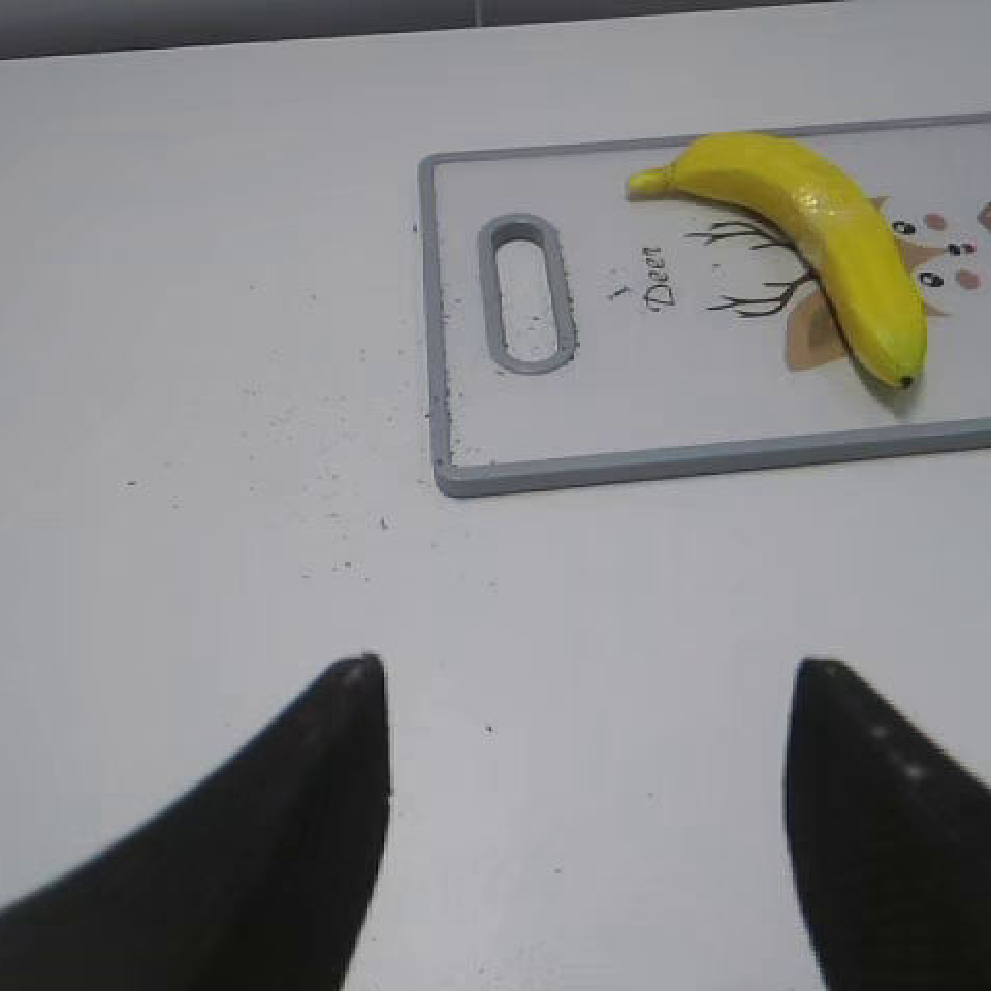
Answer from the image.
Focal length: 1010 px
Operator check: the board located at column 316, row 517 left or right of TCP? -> left
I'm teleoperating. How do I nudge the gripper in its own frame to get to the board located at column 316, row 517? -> 4.1 inches to the left, 3.5 inches down, 10.7 inches forward
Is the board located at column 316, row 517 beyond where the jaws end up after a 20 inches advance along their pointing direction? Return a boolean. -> false
